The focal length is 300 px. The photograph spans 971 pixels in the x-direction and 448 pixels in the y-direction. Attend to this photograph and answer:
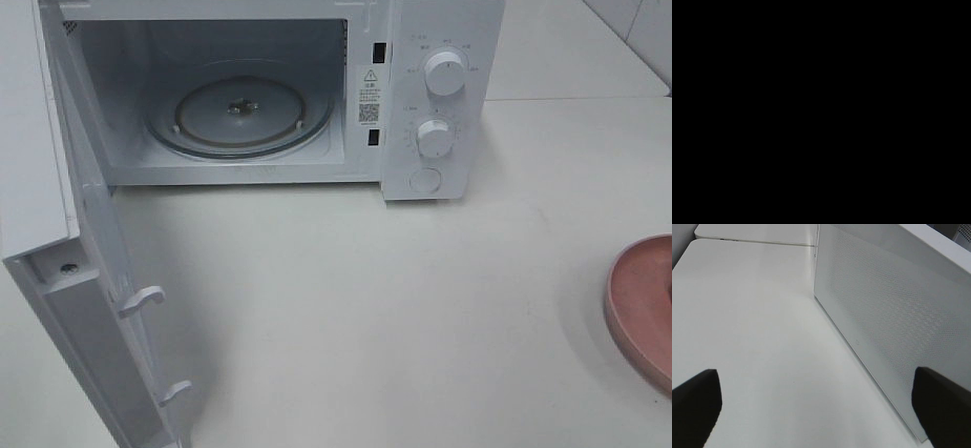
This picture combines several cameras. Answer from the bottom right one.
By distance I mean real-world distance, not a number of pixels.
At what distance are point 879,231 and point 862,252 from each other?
4.5 centimetres

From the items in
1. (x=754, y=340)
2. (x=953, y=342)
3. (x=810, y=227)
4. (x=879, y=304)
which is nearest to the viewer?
(x=953, y=342)

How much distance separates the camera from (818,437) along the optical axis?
1.108 feet

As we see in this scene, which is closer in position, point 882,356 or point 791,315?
point 882,356

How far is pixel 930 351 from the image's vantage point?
259 mm

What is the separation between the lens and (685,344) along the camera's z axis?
1.388 feet

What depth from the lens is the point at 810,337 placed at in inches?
17.81

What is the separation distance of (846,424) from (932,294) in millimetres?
190

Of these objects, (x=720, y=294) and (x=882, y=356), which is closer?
(x=882, y=356)

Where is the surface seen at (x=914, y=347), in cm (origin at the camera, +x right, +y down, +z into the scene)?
(8.7, 1.1, 28.2)

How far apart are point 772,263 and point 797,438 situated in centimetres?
37.1

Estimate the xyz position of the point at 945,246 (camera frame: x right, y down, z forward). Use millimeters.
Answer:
(89, -65, 216)

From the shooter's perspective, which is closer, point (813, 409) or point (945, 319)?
point (945, 319)

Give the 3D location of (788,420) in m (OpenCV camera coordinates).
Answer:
(-0.038, 0.099, 0.351)

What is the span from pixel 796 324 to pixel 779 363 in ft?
0.27

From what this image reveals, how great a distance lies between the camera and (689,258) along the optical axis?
579mm

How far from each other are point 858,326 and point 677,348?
25.1 centimetres

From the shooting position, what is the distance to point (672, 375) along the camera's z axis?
38.4 centimetres

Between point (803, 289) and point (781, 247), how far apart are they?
150 millimetres

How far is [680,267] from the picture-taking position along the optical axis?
0.56 m

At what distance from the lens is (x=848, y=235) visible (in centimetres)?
34.0

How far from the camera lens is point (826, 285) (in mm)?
456

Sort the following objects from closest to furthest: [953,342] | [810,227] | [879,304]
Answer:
[953,342]
[879,304]
[810,227]
